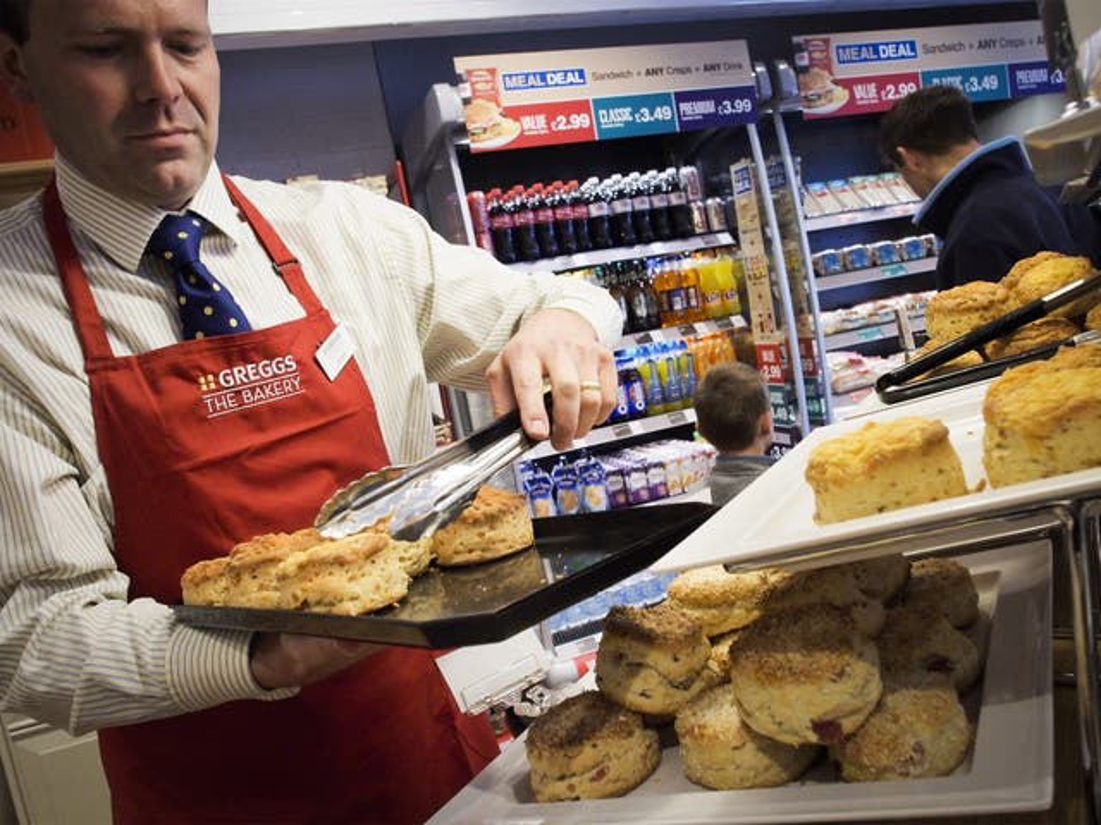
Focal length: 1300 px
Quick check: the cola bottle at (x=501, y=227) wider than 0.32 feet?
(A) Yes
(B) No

(B)

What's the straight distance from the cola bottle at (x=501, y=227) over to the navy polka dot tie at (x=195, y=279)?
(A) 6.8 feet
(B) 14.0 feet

(A)

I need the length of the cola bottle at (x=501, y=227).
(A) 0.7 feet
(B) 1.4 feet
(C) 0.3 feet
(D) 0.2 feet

(A)

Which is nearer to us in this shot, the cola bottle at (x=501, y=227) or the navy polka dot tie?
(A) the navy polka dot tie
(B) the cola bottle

(A)

